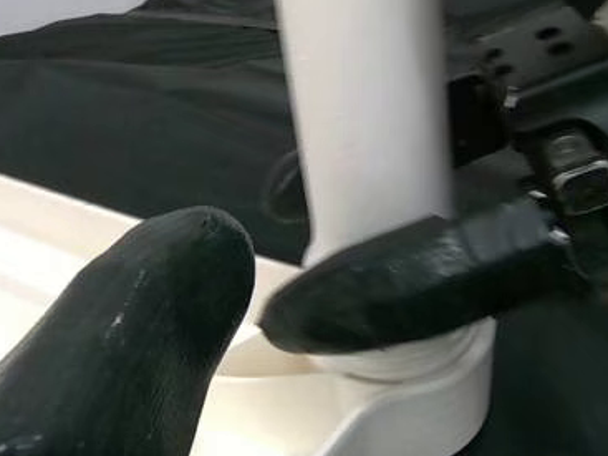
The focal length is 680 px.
I want to know how far the corner socket @ (390, 382) is from the camera.
(1) 0.33 metres
(2) 0.20 metres
(3) 0.11 metres
(4) 0.57 metres
Answer: (2)
What depth would a depth sensor at the camera report for the spot at pixel (312, 116)?
(1) 0.24 metres
(2) 0.17 metres
Answer: (2)
For this photo, is the spot at pixel (95, 440) or the spot at pixel (400, 60) closer to the camera?
(1) the spot at pixel (95, 440)
(2) the spot at pixel (400, 60)
Answer: (1)
